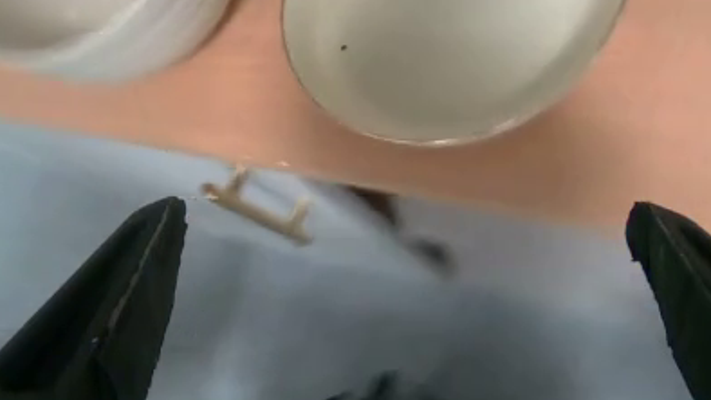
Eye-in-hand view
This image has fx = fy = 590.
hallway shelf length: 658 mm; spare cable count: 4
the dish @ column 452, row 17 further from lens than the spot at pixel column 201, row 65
no
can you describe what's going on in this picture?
two pale, round dishes sit on an orange-pink surface along the top of the view. below its edge there's a blurry bluish-grey area with a tan handle-like piece, and dark gripper fingers come in from both sides.
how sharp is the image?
it's fairly soft and blurry, especially in the lower background.
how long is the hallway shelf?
658 mm
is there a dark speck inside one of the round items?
yes, there's a small dark speck in it.
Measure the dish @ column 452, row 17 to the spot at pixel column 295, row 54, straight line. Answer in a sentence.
The straight-line distance between the dish @ column 452, row 17 and the spot at pixel column 295, row 54 is 75 millimeters.
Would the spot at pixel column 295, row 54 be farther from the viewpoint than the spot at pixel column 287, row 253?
no
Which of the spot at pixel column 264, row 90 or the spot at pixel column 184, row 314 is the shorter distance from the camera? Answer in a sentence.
Depth-wise, of the spot at pixel column 264, row 90 and the spot at pixel column 184, row 314, the nearer is the spot at pixel column 264, row 90.
